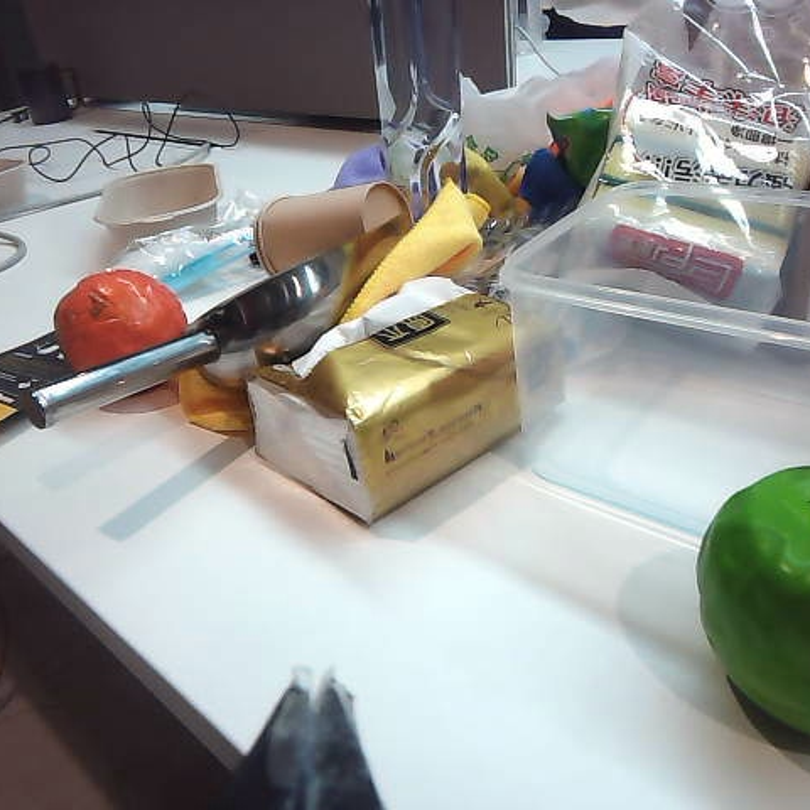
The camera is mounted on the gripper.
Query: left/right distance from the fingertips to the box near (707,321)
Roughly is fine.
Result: 0.12m to the right or so.
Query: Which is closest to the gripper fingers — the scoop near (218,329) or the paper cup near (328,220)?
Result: That's the scoop.
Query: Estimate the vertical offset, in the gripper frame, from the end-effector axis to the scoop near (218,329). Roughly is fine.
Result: Shift 0.05m down.
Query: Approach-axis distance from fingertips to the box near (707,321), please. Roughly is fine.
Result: 0.17m in the pointing direction.
